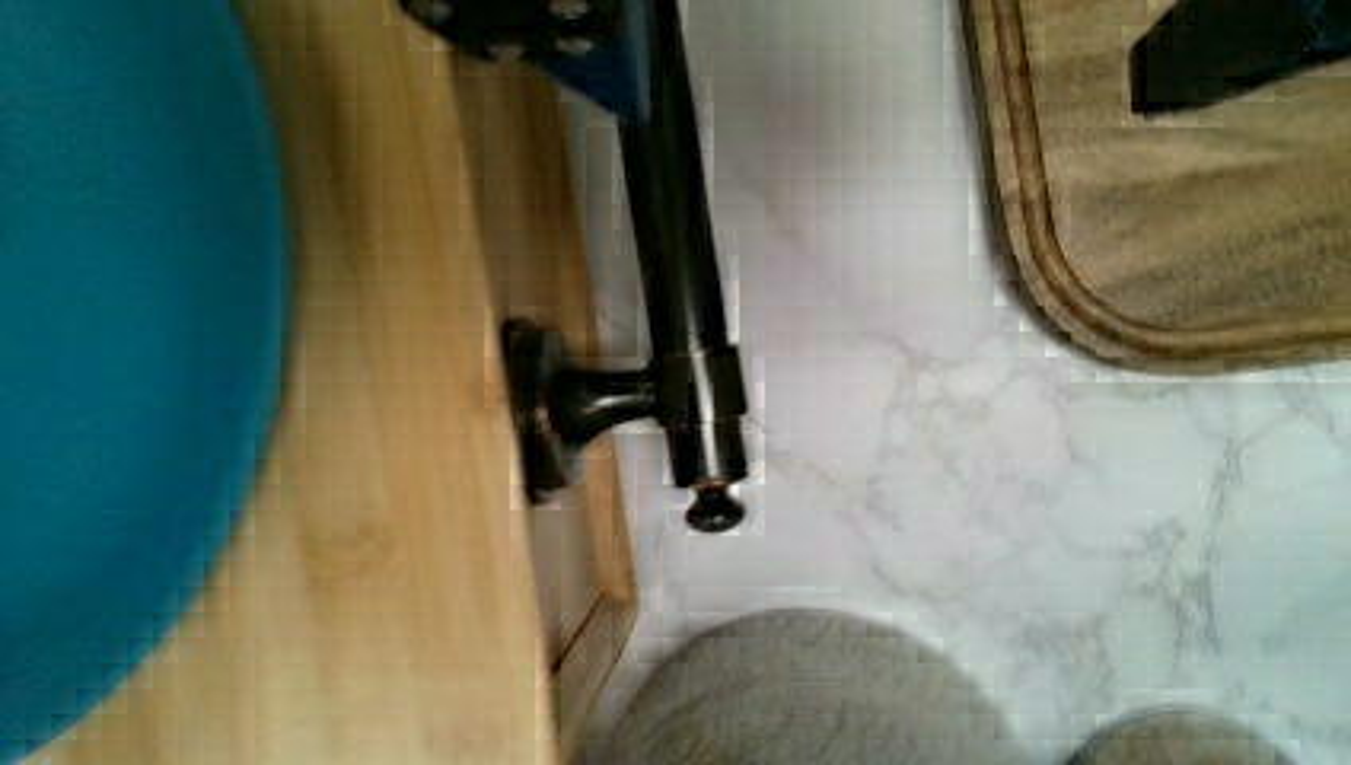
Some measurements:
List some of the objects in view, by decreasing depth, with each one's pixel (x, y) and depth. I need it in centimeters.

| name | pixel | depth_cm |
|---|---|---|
| wooden cutting board | [1218, 237] | 31.6 |
| round gray coaster | [798, 686] | 29.8 |
| blue round plate | [144, 243] | 22.4 |

